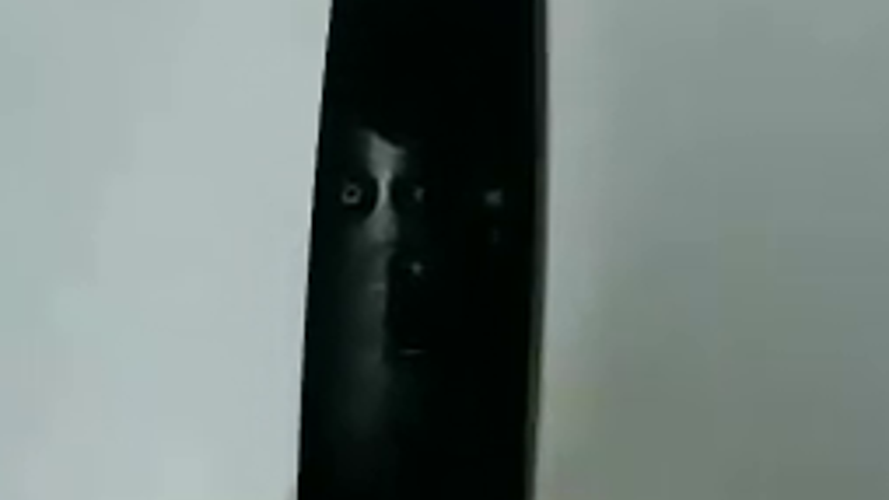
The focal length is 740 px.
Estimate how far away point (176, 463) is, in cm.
12.6
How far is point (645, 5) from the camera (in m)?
0.140
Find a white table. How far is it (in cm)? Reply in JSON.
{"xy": [873, 75], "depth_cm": 13.4}
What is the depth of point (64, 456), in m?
0.127
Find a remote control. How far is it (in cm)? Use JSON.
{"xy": [411, 267], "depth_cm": 11.3}
